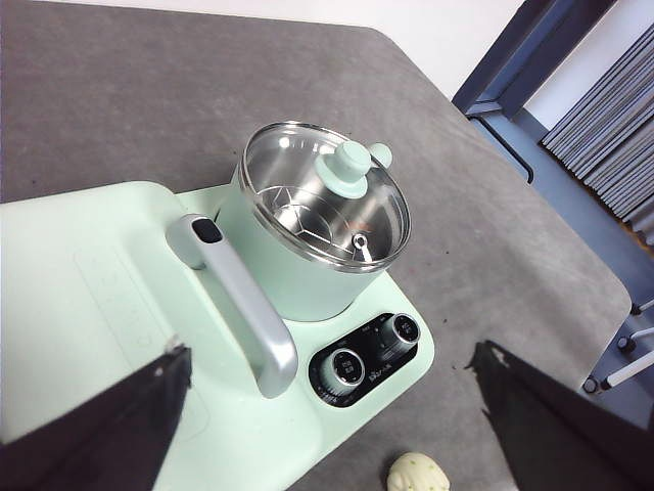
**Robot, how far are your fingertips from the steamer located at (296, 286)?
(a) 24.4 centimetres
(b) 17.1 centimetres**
a

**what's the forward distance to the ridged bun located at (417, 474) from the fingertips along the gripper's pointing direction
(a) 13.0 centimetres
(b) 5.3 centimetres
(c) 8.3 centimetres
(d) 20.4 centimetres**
d

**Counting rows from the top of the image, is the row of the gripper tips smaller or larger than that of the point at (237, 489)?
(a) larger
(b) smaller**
b

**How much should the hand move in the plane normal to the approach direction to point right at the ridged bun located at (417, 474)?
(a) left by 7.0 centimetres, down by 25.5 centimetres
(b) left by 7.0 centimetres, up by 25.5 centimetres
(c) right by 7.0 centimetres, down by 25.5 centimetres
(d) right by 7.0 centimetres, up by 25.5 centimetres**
c

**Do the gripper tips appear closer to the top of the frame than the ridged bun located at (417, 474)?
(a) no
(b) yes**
b

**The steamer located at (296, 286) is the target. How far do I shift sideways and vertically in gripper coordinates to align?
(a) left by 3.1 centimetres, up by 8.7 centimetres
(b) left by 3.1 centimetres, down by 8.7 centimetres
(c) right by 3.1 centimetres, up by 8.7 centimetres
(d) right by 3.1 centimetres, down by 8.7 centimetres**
b

